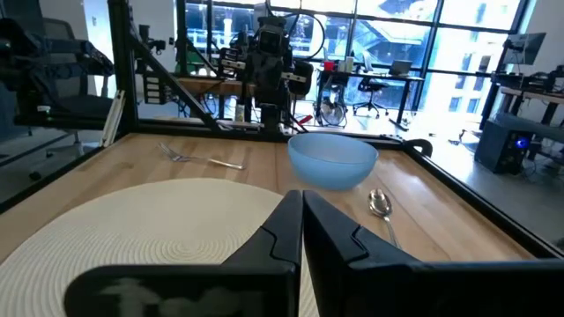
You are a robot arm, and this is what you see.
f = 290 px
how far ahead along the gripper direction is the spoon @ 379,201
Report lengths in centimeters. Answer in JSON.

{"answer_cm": 31.7}

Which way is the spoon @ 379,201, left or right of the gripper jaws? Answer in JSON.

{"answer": "right"}

